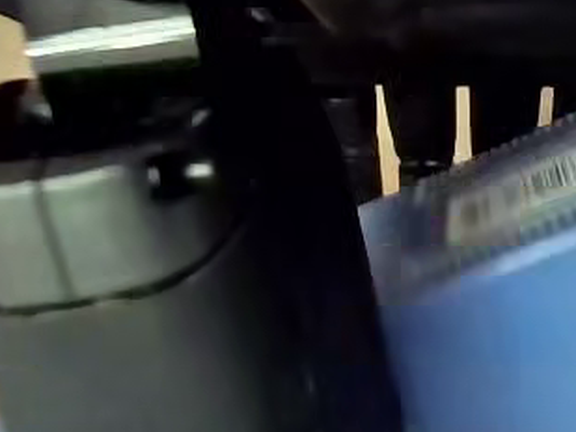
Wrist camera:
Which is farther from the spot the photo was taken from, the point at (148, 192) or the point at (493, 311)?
The point at (493, 311) lies farther out.

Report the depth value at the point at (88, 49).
The camera is 2.2 in from the point at (88, 49).

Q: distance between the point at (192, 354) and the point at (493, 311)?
They're about 1.6 in apart.

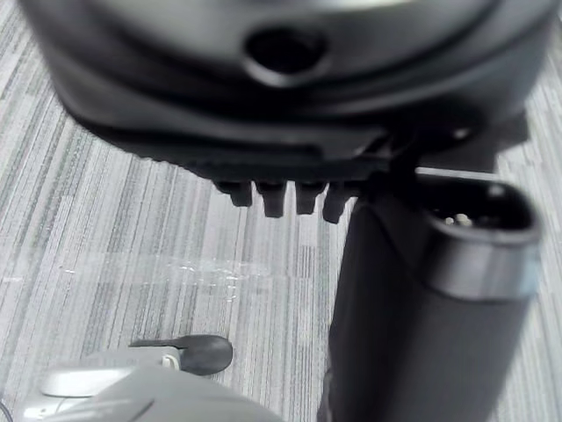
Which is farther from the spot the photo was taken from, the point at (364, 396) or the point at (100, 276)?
The point at (100, 276) lies farther out.

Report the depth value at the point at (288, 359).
The camera is 21.2 in from the point at (288, 359).

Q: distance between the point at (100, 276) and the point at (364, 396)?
They're about 22.7 in apart.

